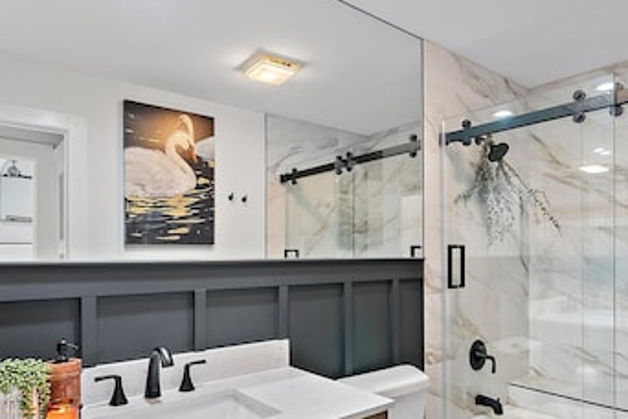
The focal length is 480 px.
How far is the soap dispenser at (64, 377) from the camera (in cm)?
121.2
